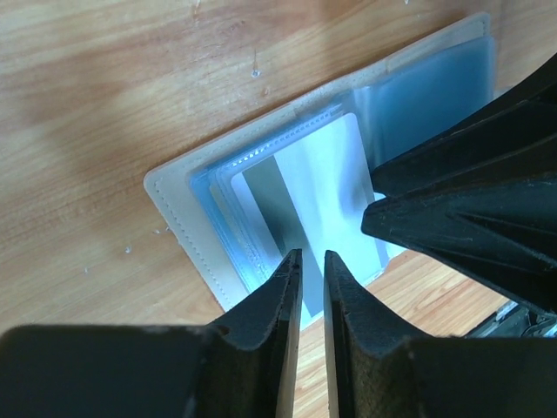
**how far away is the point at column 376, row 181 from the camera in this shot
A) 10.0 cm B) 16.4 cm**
B

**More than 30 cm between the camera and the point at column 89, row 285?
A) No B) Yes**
A

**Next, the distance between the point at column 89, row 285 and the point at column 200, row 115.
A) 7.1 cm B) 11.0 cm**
A

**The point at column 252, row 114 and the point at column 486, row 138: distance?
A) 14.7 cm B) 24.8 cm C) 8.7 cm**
C

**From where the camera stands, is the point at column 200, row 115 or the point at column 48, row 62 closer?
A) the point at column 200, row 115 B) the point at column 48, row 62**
B

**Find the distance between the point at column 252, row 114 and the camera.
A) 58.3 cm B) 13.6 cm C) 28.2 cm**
B

